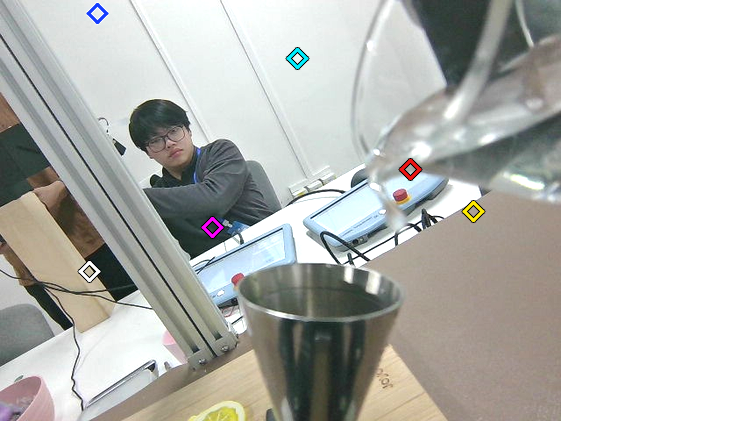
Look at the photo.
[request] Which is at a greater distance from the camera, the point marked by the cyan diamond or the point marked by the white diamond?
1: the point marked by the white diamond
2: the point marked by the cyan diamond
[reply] 2
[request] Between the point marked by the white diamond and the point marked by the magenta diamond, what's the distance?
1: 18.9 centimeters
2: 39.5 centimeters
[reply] 2
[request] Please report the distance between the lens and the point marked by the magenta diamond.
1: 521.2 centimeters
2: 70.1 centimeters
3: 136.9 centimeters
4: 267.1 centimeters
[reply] 3
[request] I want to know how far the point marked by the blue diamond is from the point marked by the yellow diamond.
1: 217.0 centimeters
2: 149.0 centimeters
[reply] 1
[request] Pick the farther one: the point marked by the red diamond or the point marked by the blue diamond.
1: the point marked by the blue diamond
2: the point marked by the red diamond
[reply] 1
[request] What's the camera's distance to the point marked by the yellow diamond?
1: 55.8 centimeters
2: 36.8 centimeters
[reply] 1
